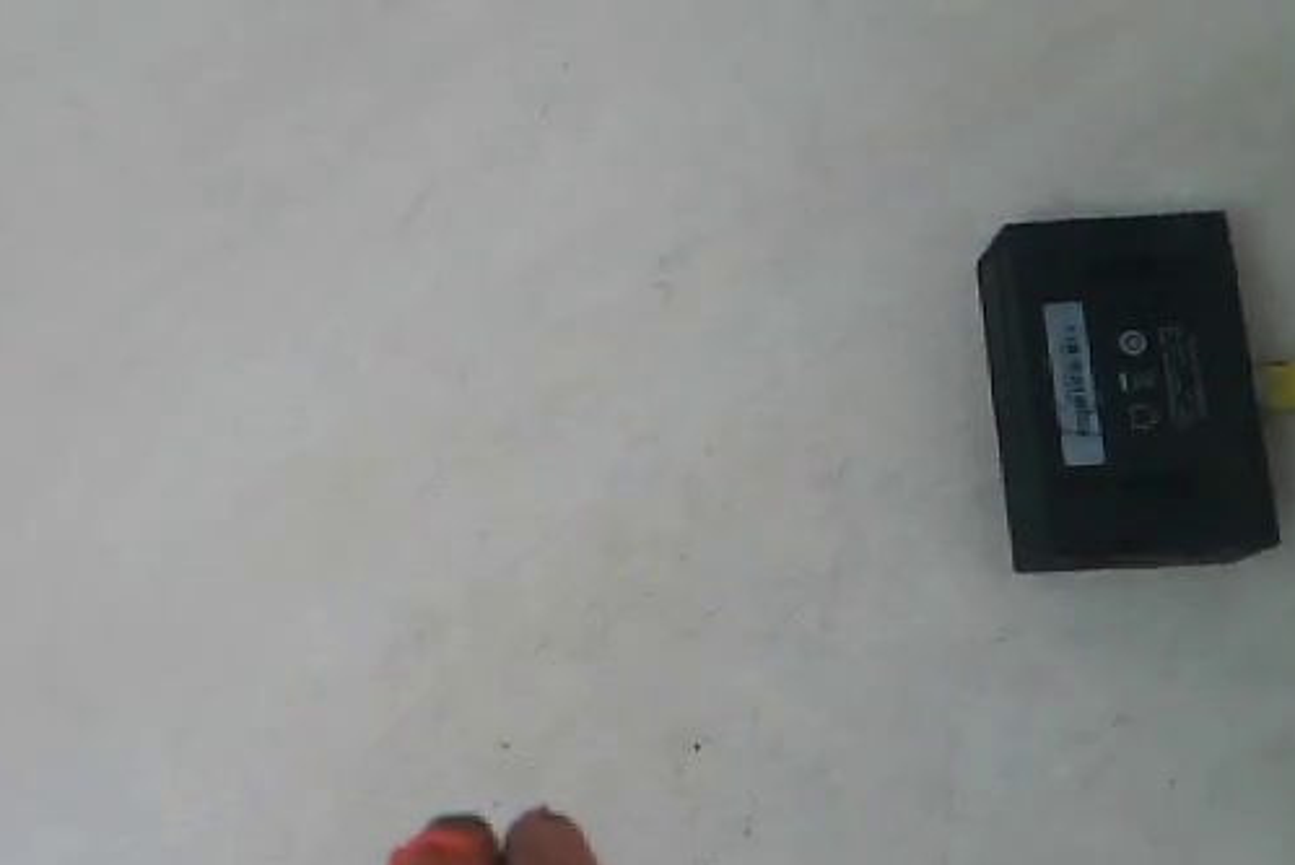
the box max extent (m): 0.083
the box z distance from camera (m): 0.299
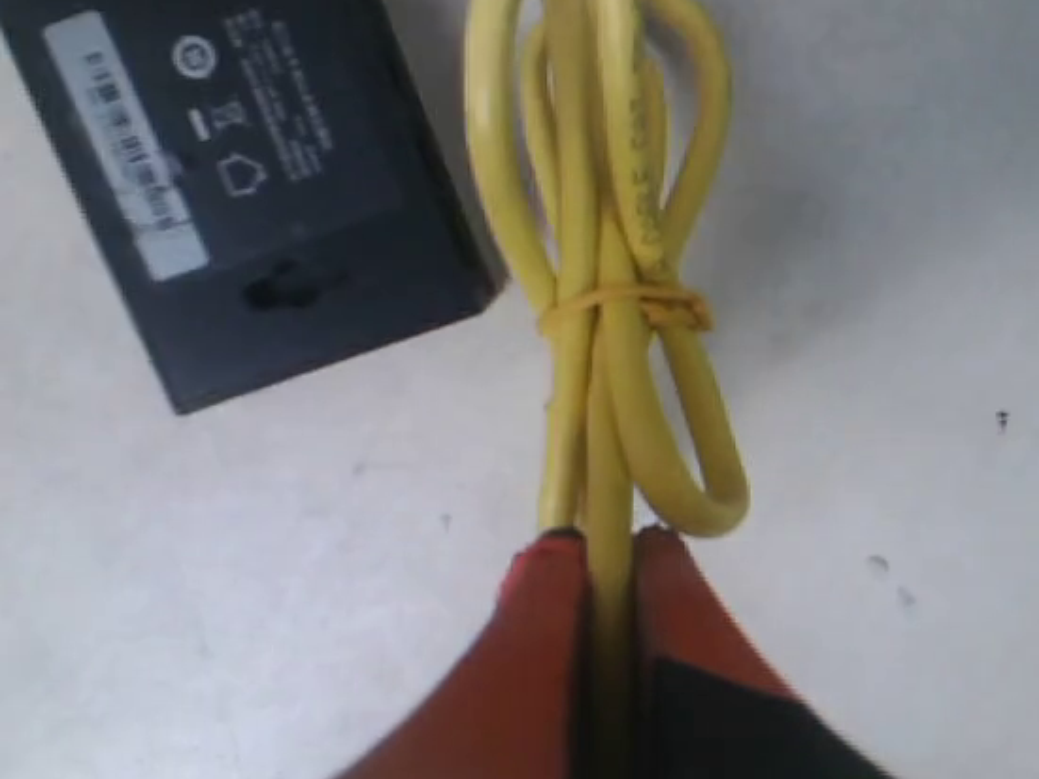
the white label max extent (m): 0.040
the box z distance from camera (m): 0.141
